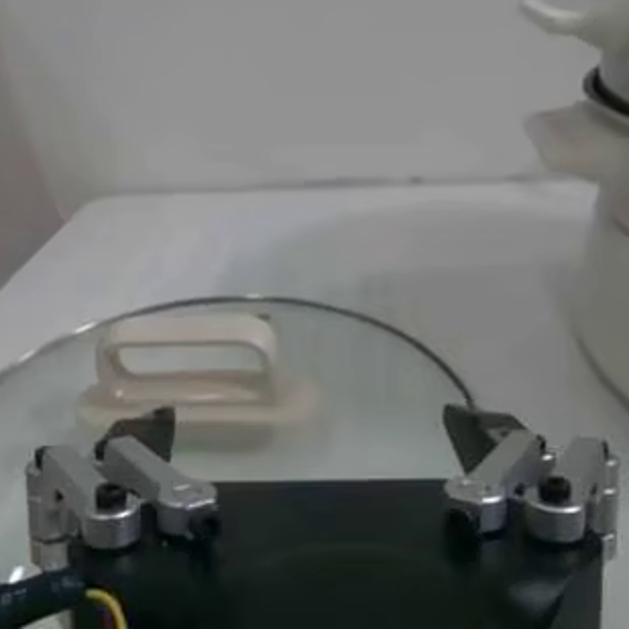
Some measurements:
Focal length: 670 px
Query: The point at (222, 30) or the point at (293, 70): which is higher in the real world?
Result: point at (222, 30)
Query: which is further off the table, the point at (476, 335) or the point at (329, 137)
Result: point at (329, 137)
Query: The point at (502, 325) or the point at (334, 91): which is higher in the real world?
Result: point at (334, 91)
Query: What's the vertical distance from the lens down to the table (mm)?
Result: 233
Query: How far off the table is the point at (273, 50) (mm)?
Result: 133
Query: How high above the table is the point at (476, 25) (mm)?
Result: 145
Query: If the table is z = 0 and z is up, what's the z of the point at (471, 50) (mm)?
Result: 123
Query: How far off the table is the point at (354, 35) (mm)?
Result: 142
